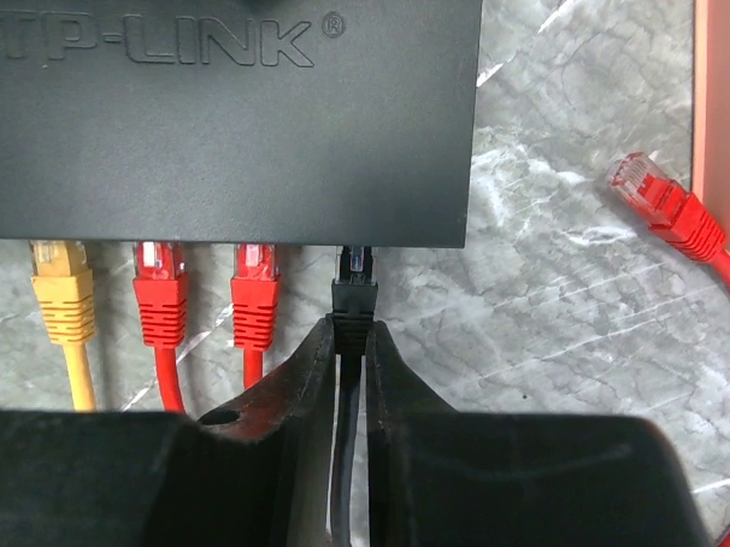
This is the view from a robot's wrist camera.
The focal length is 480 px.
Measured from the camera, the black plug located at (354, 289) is 13.7 cm away.
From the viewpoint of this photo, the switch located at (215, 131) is 11.7 cm away.
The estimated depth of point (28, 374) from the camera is 16.2 cm.
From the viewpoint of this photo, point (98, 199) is 12.1 cm away.
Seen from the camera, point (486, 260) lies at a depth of 15.5 cm.
